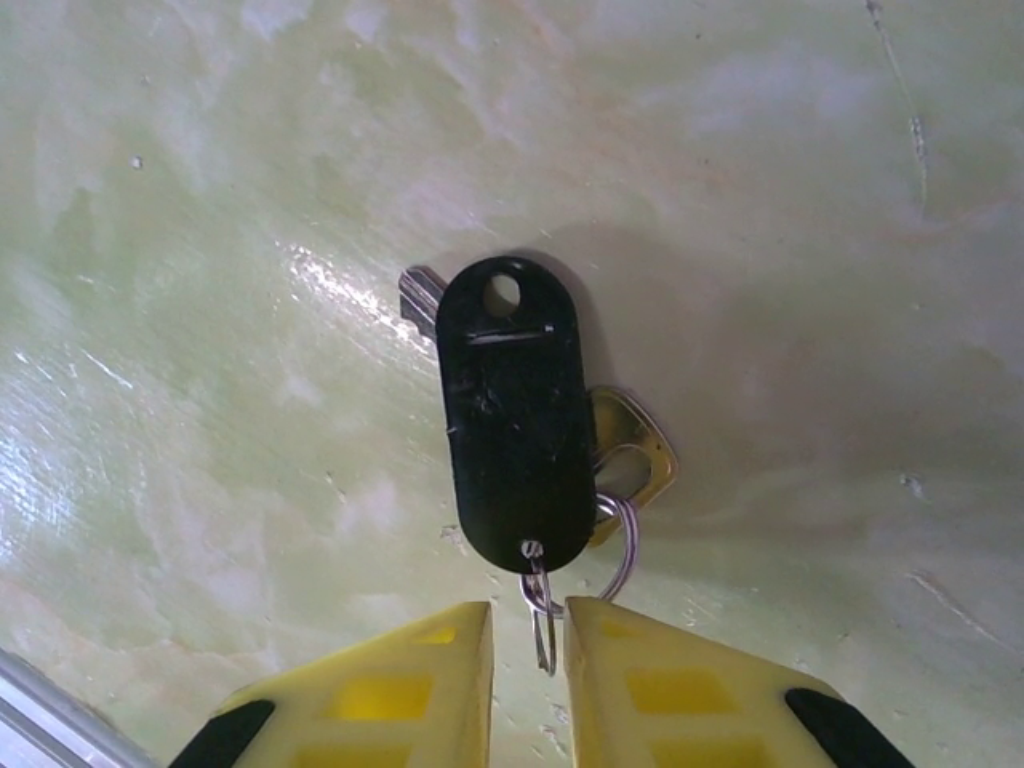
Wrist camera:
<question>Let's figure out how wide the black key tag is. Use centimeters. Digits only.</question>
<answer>2.2</answer>
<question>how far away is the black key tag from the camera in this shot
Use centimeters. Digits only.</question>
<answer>9.4</answer>
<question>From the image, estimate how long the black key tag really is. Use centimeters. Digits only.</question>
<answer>4.4</answer>
